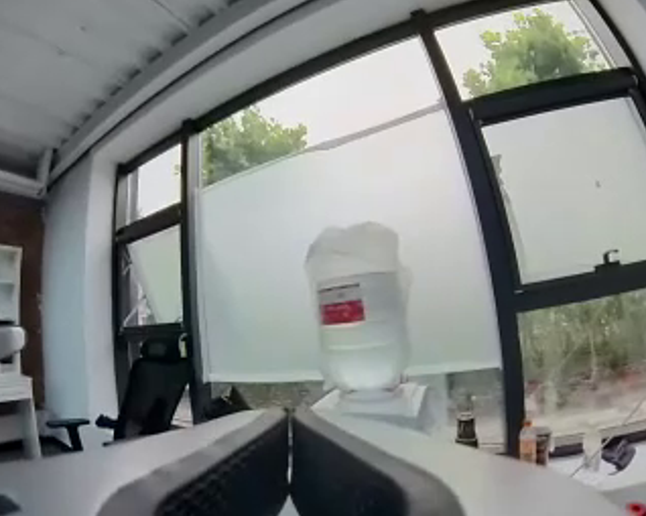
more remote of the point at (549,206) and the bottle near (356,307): the point at (549,206)
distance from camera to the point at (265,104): 1.8 m
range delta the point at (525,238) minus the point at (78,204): -1.0 m
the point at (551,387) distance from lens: 1.1 m
